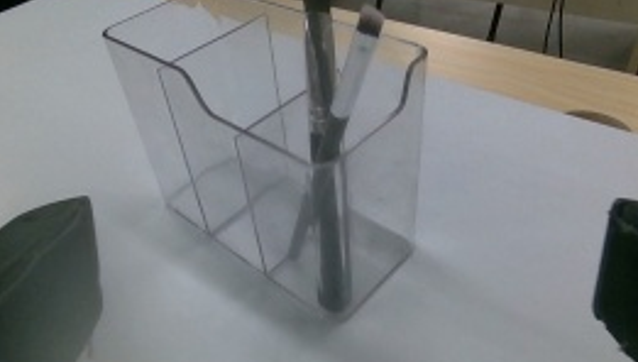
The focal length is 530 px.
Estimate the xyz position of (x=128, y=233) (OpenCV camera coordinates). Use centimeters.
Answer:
(-9.9, 2.7, 27.0)

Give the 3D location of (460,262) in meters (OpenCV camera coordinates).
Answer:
(0.063, 0.036, 0.238)

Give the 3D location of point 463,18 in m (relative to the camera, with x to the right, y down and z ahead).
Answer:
(0.504, -0.570, 1.883)

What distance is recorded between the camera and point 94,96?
0.38 metres

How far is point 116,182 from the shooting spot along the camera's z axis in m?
0.30

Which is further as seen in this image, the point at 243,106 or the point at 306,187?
the point at 243,106

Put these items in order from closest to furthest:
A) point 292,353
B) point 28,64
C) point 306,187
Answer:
point 306,187
point 292,353
point 28,64

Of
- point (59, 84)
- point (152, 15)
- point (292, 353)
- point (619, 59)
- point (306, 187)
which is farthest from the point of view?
point (619, 59)

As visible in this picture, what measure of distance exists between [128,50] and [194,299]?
11.1 centimetres

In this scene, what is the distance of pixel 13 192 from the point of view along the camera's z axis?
1.000ft

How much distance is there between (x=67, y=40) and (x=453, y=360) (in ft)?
1.40

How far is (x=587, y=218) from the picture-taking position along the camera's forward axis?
25.2cm

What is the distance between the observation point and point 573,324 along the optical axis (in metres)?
0.21

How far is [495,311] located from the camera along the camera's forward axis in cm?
21.8

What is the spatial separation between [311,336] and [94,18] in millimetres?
412

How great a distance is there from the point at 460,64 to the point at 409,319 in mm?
253

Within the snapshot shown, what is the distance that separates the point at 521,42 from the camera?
1686 millimetres

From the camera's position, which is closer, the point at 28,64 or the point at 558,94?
the point at 558,94

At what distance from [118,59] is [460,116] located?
0.651 ft

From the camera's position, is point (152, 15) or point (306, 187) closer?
point (306, 187)

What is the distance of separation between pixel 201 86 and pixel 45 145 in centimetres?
17.5

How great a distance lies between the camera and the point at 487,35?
175.6cm

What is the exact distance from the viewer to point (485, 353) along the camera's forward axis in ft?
0.67
